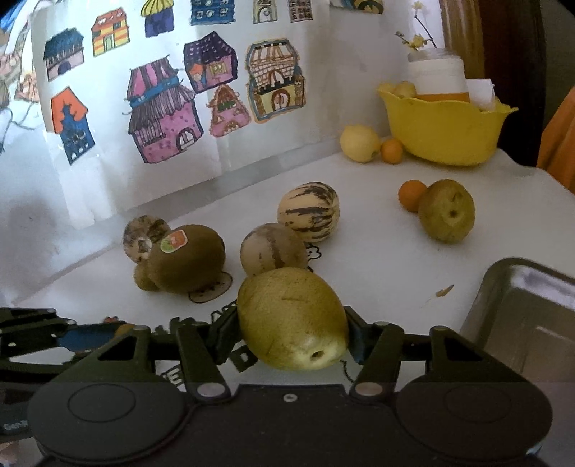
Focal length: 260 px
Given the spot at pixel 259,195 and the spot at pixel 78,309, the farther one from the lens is the spot at pixel 259,195.
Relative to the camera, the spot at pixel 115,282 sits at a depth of 229mm.
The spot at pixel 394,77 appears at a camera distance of 373mm.
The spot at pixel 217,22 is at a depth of 208mm.
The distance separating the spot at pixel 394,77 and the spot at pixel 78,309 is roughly 558mm.
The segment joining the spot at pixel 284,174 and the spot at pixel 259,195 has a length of 58mm.
